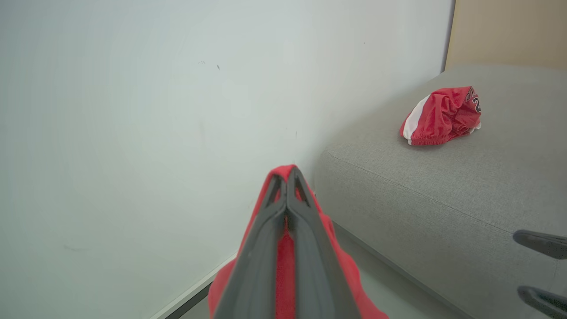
Of point x=164, y=239 and point x=421, y=45, the more remote from the camera is point x=421, y=45.
The segment joining point x=523, y=149 and point x=104, y=132 has a length of 81 cm.
distance from point x=223, y=94 to point x=340, y=119 is roughly 47 cm
Of the pair point x=523, y=149 and point x=491, y=40, the one farther out is point x=491, y=40.
